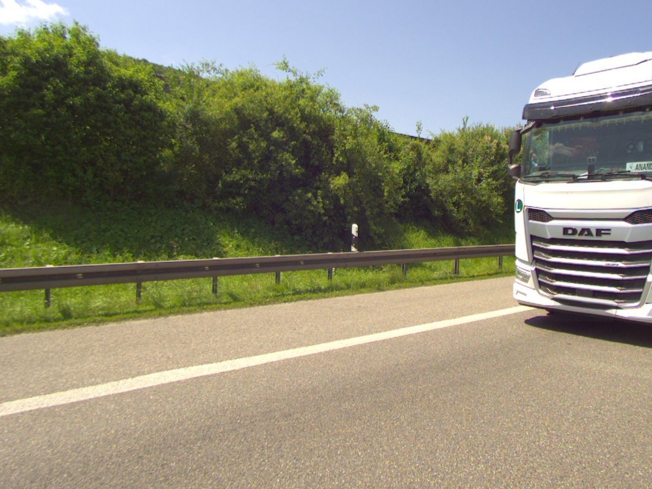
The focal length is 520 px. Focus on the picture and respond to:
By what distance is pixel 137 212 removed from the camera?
41.1 feet

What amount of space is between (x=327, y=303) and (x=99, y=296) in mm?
3651

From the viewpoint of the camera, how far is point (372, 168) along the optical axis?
1533cm

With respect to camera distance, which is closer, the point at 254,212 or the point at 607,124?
the point at 607,124

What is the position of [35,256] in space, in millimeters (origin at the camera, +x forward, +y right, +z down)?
(10058, -5563, 220)

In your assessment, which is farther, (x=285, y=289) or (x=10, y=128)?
(x=10, y=128)

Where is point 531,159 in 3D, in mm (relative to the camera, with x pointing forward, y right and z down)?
(7481, 3019, -1209)

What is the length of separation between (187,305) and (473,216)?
44.2ft

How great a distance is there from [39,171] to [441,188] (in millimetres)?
12984

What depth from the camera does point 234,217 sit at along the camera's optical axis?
1374 centimetres

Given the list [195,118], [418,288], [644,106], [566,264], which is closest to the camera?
[644,106]

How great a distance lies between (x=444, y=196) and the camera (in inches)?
750

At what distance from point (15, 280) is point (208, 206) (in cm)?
696

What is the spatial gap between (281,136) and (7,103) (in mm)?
6382

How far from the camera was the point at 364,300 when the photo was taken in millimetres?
9331

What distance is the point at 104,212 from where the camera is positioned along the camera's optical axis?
478 inches

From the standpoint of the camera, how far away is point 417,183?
726 inches

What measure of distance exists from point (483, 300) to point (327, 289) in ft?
9.57

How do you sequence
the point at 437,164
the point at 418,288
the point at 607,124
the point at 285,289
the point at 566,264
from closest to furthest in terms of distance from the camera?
the point at 566,264
the point at 607,124
the point at 285,289
the point at 418,288
the point at 437,164

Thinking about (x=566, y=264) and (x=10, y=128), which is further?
(x=10, y=128)

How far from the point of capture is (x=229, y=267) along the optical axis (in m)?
9.07

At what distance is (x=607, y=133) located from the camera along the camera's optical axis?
788 cm

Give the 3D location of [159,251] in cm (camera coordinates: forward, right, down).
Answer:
(1156, -369, 14)
